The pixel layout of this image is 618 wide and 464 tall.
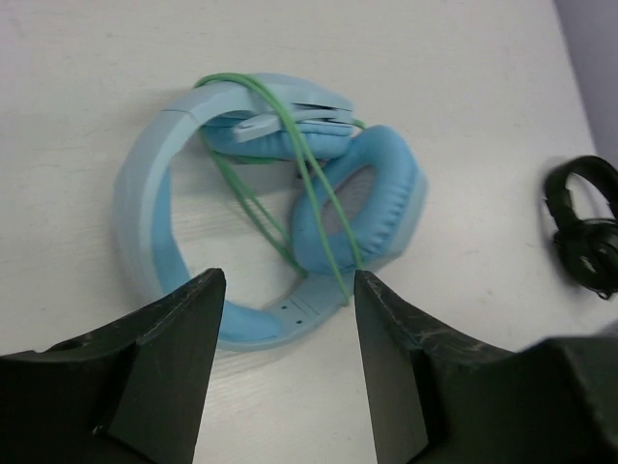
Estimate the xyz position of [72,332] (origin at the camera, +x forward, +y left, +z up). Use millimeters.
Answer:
(237, 144, -61)

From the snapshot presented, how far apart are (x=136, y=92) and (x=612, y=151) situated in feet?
2.388

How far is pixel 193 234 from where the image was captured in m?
0.281

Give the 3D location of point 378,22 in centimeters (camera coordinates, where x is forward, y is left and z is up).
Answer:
(40.4, -8.2, 22.9)

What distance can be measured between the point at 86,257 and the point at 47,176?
0.057m

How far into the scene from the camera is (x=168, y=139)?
7.70 inches

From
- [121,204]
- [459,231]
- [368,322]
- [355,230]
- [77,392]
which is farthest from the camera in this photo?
[459,231]

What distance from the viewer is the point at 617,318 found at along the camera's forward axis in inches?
21.54

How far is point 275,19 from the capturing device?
0.342m

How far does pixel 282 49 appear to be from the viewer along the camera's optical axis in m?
0.341

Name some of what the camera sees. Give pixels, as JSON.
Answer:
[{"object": "pale green cable", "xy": [311, 198]}]

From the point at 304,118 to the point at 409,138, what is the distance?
0.203 meters

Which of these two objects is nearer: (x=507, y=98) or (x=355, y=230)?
(x=355, y=230)

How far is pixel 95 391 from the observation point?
60 millimetres

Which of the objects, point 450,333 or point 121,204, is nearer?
point 450,333

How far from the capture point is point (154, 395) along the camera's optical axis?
83 millimetres

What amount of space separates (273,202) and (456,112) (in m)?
0.269

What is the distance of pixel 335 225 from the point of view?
0.261 m
